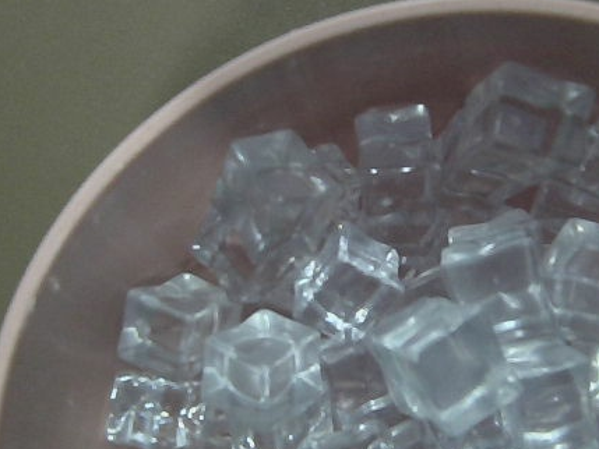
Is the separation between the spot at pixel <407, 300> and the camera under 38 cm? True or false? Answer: True.
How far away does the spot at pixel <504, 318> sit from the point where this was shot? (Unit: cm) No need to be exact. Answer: 16 cm.
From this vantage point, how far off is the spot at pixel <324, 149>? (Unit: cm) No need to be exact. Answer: 17 cm.
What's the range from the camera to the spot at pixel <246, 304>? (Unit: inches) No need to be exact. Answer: 7 in.
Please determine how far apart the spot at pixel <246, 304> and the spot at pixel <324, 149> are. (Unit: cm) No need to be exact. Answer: 5 cm.
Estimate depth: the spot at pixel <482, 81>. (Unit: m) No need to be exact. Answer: 0.15 m.
